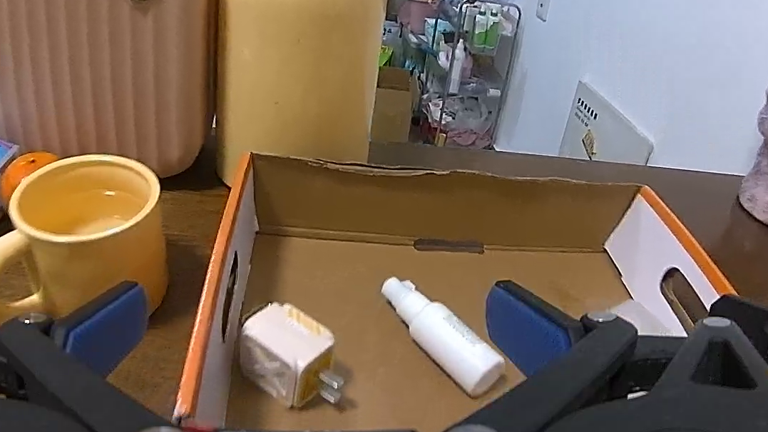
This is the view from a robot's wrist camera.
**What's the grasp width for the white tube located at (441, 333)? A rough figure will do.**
From the image, the width of the white tube located at (441, 333) is estimated at 28 millimetres.

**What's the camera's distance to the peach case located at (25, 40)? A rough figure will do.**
The estimated depth of the peach case located at (25, 40) from the camera is 376 millimetres.

